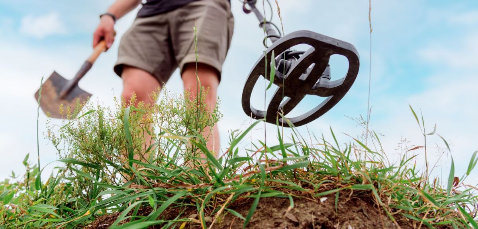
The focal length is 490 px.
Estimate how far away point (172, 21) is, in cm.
218.4
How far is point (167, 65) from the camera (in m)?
2.224
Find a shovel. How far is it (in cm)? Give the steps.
Location: (66, 88)
Opposite edges: (44, 112), (105, 43)
Apparent span = sqrt((105 - 44)**2 + (112 - 43)**2) = 92 px
Real span ~ 42.0 cm
Depth = focal length * real span / apparent span = 490 * 42.0 / 92 = 223.7 cm
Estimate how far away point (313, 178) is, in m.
1.247
